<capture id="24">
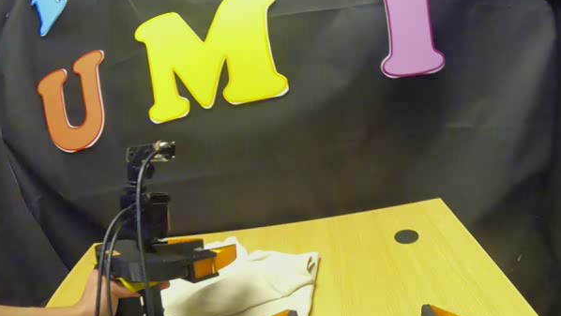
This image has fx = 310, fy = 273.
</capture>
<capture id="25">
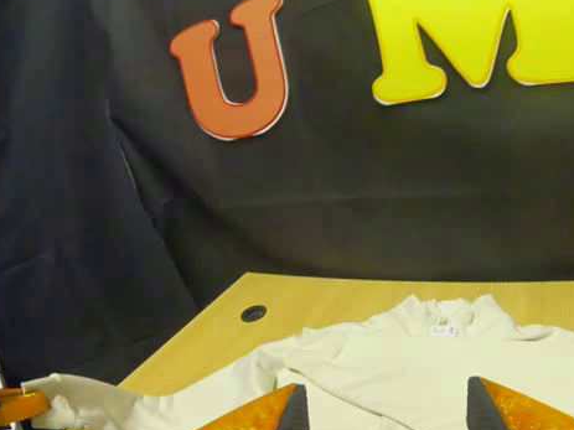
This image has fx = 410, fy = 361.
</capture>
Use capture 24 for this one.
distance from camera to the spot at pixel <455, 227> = 23 inches
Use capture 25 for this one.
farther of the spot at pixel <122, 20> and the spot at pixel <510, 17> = the spot at pixel <122, 20>
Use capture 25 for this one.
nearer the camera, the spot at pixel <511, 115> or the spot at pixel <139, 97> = the spot at pixel <511, 115>
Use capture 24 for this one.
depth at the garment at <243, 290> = 21 inches
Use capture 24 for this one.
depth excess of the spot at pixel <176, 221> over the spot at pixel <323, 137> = 5 inches
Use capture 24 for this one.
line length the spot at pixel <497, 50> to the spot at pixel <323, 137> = 20 inches
